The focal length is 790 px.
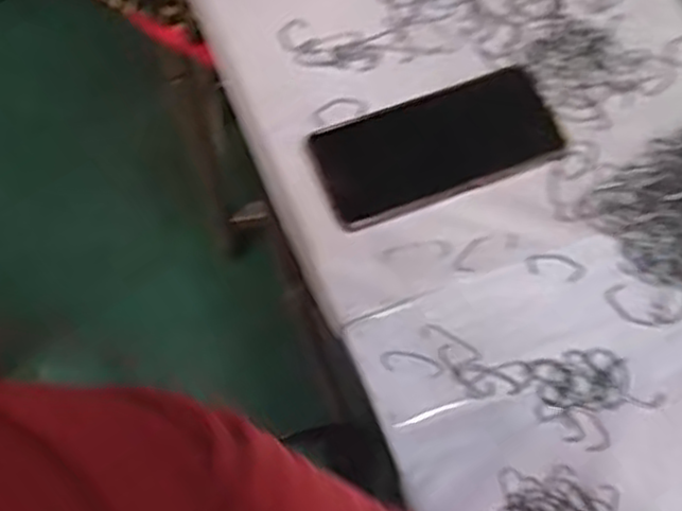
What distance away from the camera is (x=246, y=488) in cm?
30.4

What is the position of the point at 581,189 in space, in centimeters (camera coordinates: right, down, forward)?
(16.1, -4.4, 53.3)

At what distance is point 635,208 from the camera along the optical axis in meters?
0.524

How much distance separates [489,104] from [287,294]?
27.94 inches

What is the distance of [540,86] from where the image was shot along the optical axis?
572 mm

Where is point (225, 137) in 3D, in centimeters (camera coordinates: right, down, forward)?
(-19.3, -19.5, 134.9)

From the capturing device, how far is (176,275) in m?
1.313

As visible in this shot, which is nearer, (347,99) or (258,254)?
(347,99)

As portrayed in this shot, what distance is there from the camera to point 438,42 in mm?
592

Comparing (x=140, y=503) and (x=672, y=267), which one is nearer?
(x=140, y=503)

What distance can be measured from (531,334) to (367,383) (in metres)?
0.108

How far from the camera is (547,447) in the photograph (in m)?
0.460

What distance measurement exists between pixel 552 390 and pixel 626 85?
0.238 m

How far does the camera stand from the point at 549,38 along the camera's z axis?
59.0cm

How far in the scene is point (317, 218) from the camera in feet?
1.722

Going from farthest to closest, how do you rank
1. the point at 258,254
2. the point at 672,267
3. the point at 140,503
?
the point at 258,254, the point at 672,267, the point at 140,503

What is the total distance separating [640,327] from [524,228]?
0.097 meters

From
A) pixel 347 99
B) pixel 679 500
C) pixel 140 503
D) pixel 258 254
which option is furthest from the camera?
pixel 258 254

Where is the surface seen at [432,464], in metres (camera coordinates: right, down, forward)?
(0.054, 0.125, 0.459)

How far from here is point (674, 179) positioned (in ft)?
1.689

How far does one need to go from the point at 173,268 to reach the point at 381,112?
0.828 meters

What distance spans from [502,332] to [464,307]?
29 mm

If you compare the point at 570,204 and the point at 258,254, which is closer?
the point at 570,204
